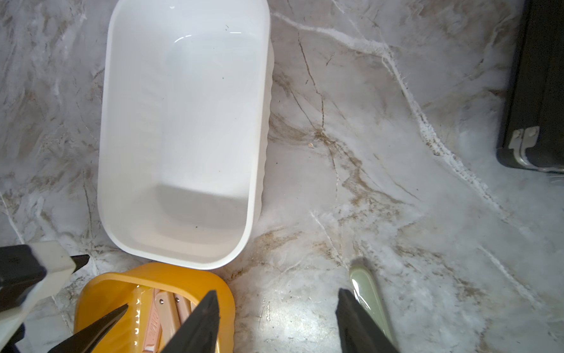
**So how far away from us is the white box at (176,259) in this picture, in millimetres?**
195 millimetres

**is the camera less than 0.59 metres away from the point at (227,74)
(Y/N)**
Y

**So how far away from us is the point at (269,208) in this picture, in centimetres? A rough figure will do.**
24 centimetres

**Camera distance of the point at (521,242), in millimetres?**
197 millimetres

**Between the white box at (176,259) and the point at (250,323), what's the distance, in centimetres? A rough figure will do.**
12 centimetres

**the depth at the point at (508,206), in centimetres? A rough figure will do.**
20 centimetres

